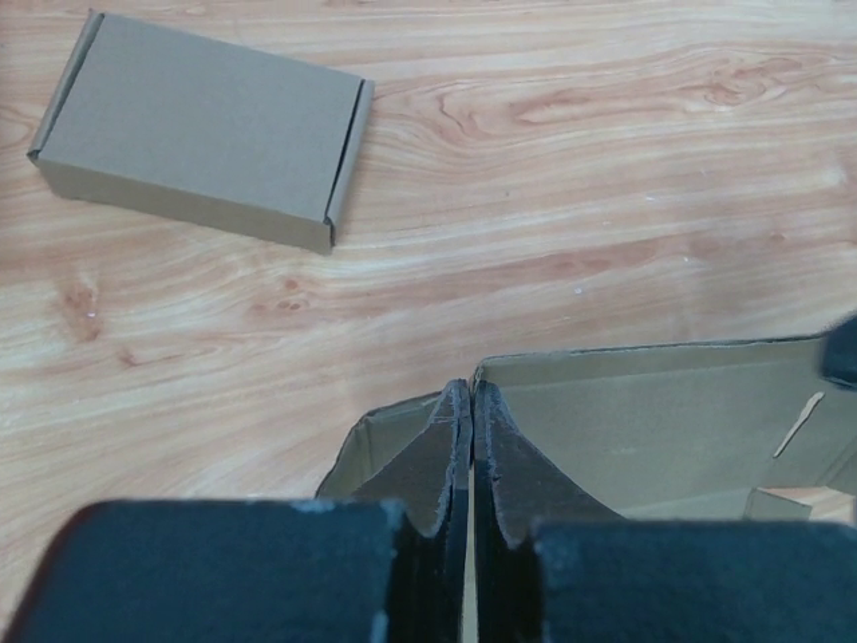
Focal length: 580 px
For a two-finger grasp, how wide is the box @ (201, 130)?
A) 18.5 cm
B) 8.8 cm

B)

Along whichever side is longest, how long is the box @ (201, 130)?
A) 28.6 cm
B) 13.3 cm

B)

